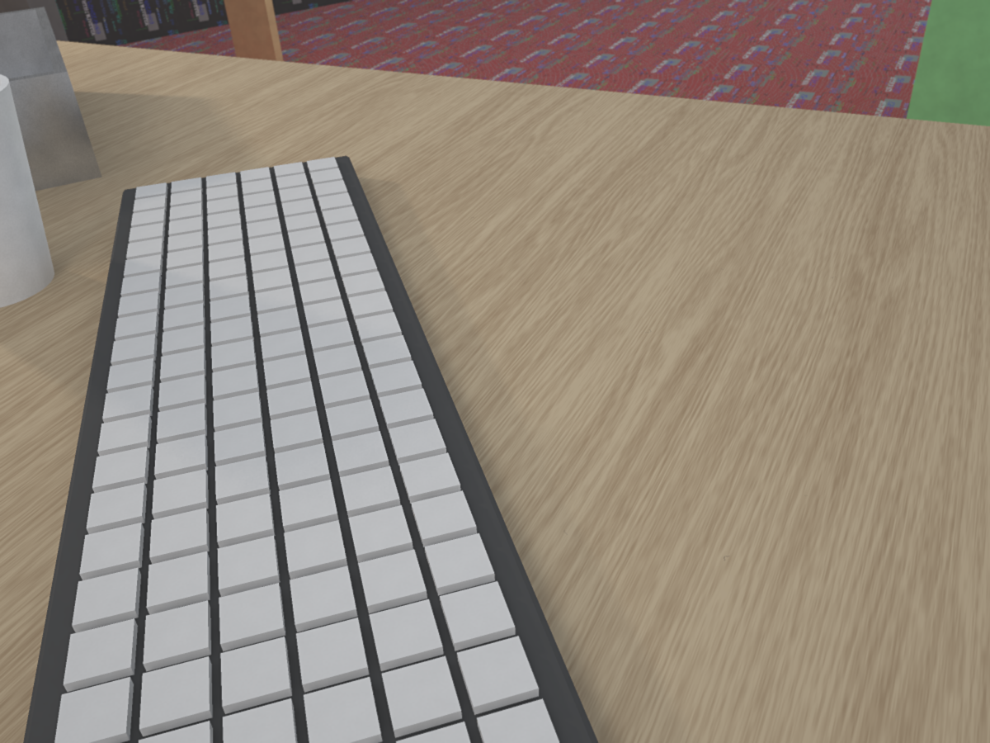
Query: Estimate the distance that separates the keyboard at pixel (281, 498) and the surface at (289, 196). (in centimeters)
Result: 24.0 centimetres.
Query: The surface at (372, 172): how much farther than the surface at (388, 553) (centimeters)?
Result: 28.3 centimetres.
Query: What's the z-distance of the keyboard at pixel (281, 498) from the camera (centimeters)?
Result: 26.6 centimetres.
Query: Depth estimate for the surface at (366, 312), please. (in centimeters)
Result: 35.7 centimetres.
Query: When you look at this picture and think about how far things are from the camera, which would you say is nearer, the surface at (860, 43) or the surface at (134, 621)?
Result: The surface at (134, 621).
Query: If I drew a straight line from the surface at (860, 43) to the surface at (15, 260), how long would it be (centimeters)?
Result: 336.9 centimetres.
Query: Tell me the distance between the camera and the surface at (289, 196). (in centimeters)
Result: 46.2 centimetres.
